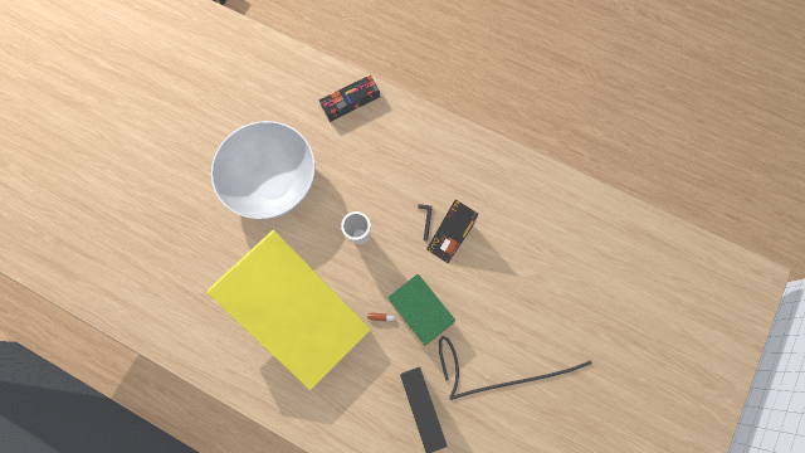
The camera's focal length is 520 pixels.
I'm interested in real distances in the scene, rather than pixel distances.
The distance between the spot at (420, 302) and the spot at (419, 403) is 16.7 centimeters.
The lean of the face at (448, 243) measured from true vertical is 49 deg.
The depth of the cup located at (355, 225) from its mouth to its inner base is 7.3 centimeters.
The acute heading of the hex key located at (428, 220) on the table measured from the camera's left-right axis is 82 deg.
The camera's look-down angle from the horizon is 75 deg.
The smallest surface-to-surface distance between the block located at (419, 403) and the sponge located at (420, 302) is 3.5 centimeters.
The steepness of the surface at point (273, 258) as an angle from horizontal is 24 deg.
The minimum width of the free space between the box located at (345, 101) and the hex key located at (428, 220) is 22.4 centimeters.
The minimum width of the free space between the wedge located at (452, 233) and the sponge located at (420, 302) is 5.0 centimeters.
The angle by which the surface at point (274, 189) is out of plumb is 90 deg.
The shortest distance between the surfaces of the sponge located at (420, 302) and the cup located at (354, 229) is 10.0 centimeters.
